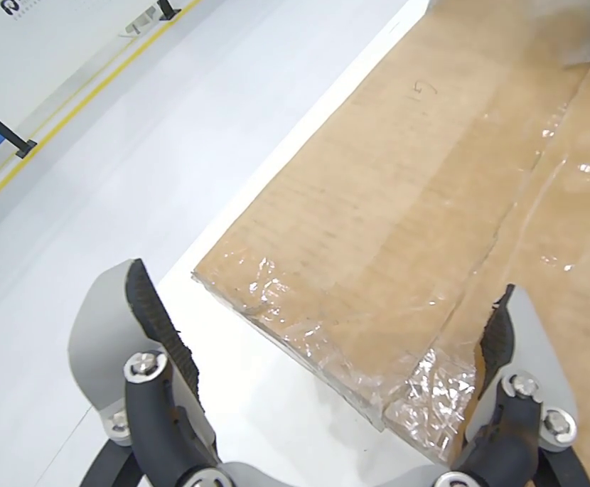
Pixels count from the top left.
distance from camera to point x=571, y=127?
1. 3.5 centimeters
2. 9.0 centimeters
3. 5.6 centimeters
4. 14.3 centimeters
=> 4
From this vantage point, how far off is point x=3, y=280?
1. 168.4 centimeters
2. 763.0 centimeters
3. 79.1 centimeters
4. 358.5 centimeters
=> 1
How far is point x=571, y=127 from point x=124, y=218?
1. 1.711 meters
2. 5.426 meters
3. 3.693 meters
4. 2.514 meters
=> 1
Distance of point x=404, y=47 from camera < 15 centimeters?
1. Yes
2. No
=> 2
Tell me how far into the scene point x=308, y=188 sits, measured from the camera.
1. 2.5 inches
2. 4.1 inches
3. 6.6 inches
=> 3
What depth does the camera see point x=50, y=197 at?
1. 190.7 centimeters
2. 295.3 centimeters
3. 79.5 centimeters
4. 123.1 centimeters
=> 1
